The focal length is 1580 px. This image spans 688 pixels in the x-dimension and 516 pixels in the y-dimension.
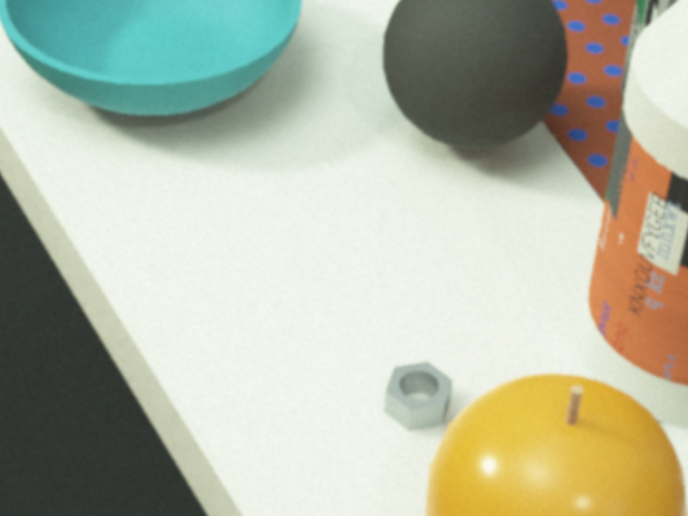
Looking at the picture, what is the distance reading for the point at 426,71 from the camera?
0.461 metres

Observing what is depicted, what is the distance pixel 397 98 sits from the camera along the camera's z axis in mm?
476

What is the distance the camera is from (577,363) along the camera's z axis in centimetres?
42.8

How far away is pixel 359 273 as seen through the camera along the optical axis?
453mm

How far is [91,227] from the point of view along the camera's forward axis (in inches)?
18.26

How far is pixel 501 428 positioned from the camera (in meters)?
0.340

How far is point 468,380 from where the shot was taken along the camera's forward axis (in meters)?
0.422

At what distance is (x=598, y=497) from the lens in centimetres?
32.8
